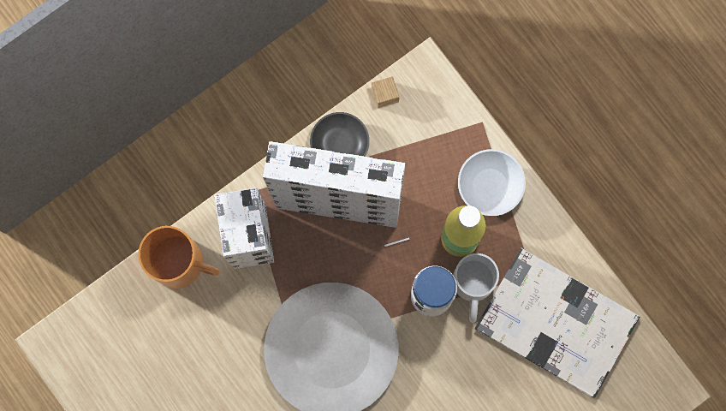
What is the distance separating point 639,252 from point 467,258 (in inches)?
34.29

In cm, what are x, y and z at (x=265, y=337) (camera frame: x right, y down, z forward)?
(-15.2, 20.6, 217.2)

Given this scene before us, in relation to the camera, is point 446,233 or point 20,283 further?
point 20,283

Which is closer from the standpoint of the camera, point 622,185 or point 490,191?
point 490,191

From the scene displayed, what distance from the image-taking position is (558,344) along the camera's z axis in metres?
2.165

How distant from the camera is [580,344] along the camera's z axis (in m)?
2.165

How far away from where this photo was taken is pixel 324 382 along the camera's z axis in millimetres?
2173

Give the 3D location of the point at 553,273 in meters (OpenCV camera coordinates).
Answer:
(0.299, 0.107, 2.183)

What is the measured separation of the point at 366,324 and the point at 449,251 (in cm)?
17.4

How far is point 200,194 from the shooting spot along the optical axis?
115.56 inches

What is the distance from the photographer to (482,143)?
2234 millimetres

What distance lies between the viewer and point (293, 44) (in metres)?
2.984

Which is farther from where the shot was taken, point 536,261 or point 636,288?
point 636,288

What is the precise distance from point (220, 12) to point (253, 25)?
206mm

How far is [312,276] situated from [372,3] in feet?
3.180

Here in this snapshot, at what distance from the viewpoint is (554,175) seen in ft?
9.625

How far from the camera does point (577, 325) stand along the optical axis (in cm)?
217.0
